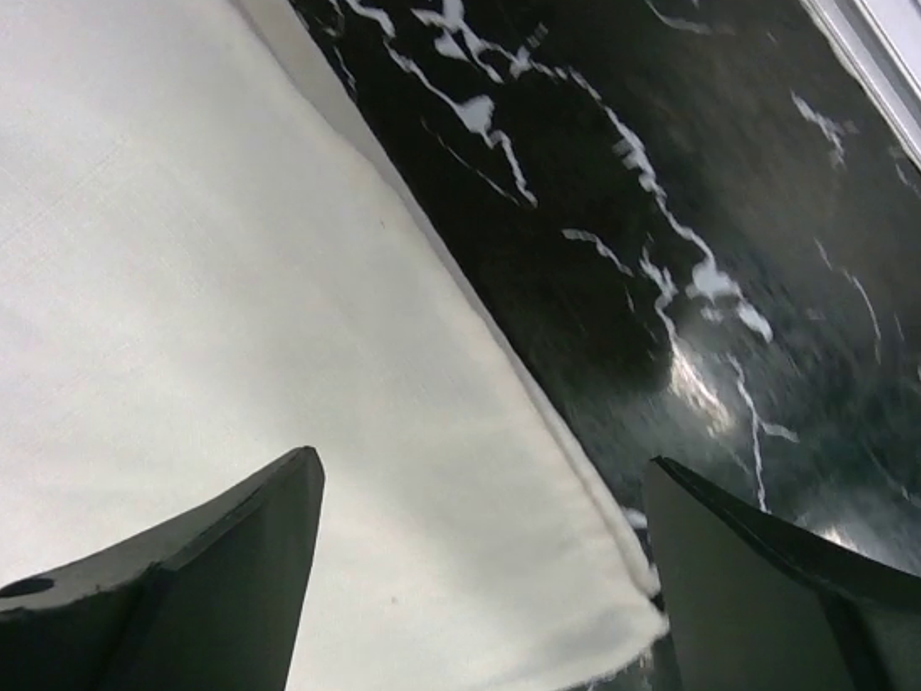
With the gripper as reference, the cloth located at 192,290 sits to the left.
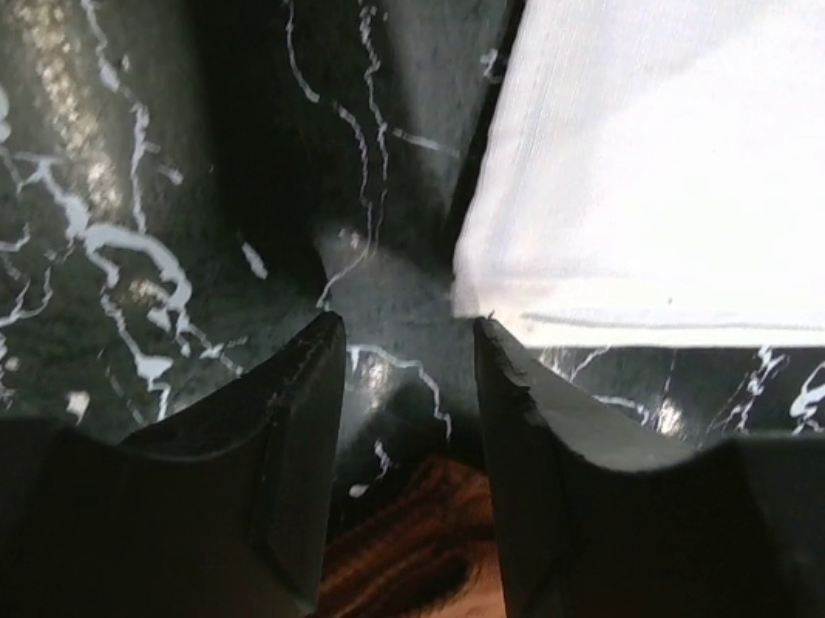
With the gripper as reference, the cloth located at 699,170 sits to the right.
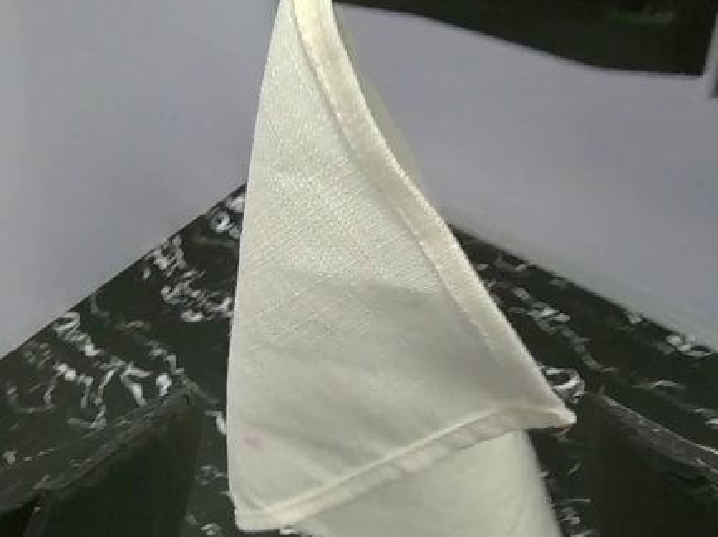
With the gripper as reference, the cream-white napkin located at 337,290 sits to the left.
